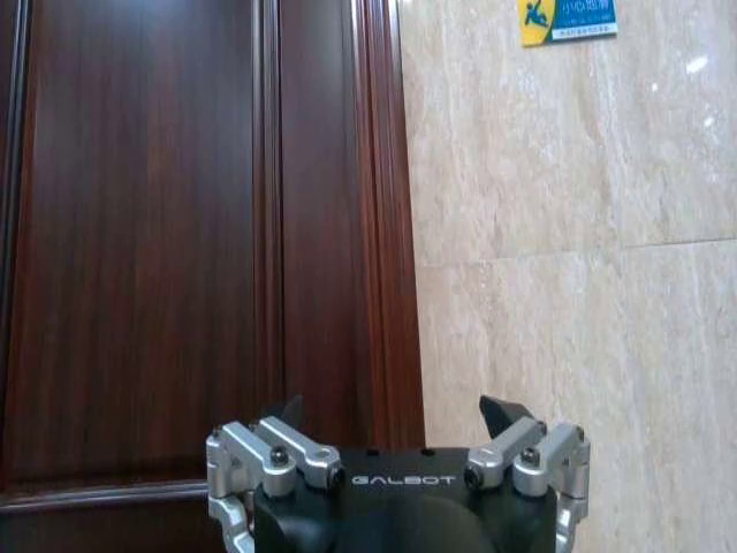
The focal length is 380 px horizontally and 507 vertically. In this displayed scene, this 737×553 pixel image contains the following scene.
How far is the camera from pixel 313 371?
0.544 meters

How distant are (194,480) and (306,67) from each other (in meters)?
0.502

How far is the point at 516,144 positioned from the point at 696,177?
8.57 inches

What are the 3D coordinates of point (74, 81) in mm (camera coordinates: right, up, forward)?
(-491, 246, 612)

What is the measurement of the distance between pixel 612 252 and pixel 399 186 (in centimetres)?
26.2

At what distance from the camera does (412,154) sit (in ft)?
1.550

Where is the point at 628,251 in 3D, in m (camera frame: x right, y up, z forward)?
(0.305, 0.026, 0.445)

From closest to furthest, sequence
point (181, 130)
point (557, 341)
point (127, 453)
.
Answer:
1. point (557, 341)
2. point (127, 453)
3. point (181, 130)

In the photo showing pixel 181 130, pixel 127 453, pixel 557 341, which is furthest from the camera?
pixel 181 130

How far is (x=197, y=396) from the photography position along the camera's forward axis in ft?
1.799

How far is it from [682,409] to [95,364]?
0.777 meters

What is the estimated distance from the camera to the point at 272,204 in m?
0.578

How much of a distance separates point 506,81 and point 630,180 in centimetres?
17.8

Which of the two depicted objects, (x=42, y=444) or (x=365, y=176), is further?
(x=42, y=444)

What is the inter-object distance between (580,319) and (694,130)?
236 millimetres

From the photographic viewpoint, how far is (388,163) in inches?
17.84

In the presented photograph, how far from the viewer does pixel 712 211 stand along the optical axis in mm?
448

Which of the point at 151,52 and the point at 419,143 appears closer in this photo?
the point at 419,143

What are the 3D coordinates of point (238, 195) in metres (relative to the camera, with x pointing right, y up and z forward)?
(-0.209, 0.100, 0.583)

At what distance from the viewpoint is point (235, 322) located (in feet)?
1.838

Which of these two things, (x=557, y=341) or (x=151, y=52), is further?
(x=151, y=52)

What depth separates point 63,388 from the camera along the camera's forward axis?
55.3 centimetres

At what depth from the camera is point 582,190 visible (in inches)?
18.01
